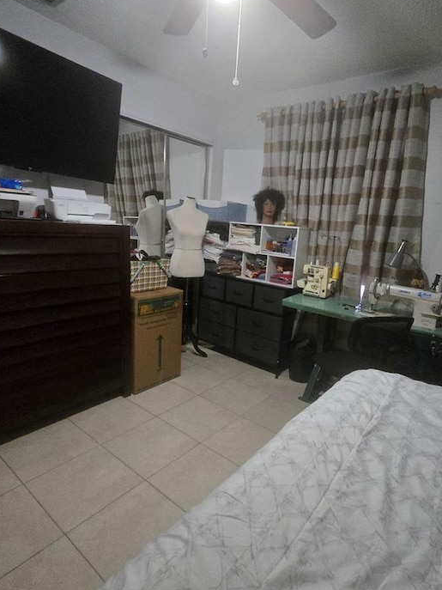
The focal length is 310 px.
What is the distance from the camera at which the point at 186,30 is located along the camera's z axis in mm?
1808

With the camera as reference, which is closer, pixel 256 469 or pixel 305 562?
pixel 305 562

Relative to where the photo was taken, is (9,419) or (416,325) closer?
(9,419)

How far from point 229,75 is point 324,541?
338cm

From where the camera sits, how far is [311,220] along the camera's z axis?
9.72 ft

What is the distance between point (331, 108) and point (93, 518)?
334cm

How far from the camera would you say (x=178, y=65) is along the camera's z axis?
280 centimetres

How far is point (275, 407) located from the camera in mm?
2382

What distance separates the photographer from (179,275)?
291 centimetres

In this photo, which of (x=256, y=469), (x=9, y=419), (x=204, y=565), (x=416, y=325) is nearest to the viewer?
(x=204, y=565)

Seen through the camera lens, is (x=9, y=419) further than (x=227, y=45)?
No

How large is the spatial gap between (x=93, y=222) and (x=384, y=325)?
1.95m

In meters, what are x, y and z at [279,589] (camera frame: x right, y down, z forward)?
(0.11, 0.53, 0.55)

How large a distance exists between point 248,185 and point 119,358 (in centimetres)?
230

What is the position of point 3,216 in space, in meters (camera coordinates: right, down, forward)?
(-1.15, -0.41, 1.73)

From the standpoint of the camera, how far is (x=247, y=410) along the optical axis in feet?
7.63

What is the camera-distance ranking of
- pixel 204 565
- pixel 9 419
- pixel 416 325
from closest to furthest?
pixel 204 565, pixel 9 419, pixel 416 325

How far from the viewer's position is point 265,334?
9.45 ft

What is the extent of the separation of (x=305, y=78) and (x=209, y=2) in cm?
125

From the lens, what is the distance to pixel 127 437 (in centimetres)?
196

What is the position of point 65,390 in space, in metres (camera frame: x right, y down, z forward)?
(-0.98, 0.61, 2.04)

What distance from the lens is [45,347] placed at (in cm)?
191

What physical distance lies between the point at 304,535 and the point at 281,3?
6.92 ft
